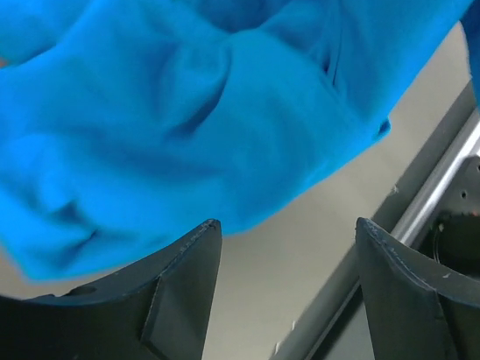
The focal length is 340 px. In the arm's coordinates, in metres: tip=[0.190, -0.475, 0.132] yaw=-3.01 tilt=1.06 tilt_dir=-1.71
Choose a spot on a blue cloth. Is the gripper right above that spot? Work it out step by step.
Blue cloth: pixel (172, 100)
Where the gripper would land: (229, 227)
Gap right in the picture ≈ -0.042 m
Gap up in the picture ≈ 0.078 m
Picture right, in the arm's axes = (cos(yaw), sin(yaw)) = (cos(-3.01), sin(-3.01)) = (-0.991, -0.131)
Picture up, in the arm's axes = (-sin(yaw), cos(yaw)) = (0.131, -0.991)
Move = gap right · picture right + gap up · picture up = -0.042 · (-0.991, -0.131) + 0.078 · (0.131, -0.991) = (0.052, -0.072) m
Target = tip + move = (0.190, -0.475) + (0.052, -0.072) = (0.242, -0.547) m
Distance to move = √(0.052² + (-0.072)²) = 0.089 m
Lined up (within 0.02 m)? 0.089 ≥ 0.02, so no
